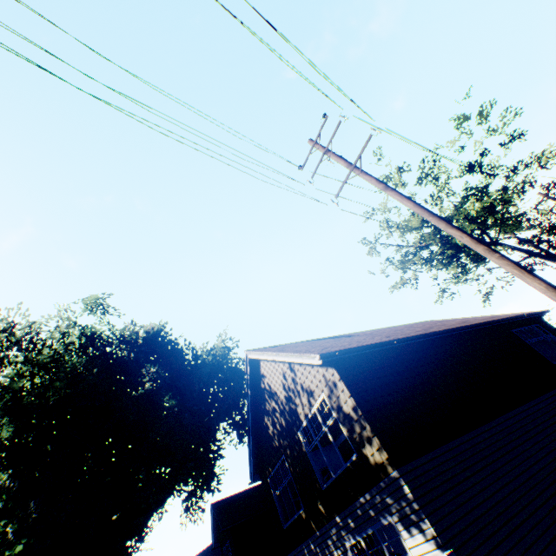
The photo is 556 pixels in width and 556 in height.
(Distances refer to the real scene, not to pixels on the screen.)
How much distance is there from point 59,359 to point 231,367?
16142mm

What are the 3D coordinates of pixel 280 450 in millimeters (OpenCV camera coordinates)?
(99, 7870, 12688)

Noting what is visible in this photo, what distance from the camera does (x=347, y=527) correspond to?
8.66 m

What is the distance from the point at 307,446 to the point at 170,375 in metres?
22.2

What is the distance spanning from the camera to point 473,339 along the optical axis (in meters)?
12.5

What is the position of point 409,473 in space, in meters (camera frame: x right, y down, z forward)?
(3.29, 4.90, 6.96)

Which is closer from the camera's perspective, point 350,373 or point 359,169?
point 359,169

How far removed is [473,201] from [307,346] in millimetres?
16294

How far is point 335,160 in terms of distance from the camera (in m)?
9.34

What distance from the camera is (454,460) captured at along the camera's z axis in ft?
24.8

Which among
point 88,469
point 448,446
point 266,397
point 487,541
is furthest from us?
point 88,469

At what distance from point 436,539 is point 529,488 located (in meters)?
3.62

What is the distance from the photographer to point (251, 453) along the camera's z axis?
14.8 meters

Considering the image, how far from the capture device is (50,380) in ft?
76.4

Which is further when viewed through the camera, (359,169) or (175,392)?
(175,392)

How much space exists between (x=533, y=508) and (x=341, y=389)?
537 centimetres

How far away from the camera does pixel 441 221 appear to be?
20.4ft

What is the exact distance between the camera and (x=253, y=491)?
2433 centimetres

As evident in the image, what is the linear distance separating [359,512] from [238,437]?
83.4ft

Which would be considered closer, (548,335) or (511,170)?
(548,335)

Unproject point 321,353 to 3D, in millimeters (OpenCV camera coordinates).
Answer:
(1356, 2369, 8766)

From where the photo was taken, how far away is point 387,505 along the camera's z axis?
725cm

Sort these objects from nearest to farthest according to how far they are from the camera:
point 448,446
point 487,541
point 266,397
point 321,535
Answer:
point 487,541
point 448,446
point 321,535
point 266,397
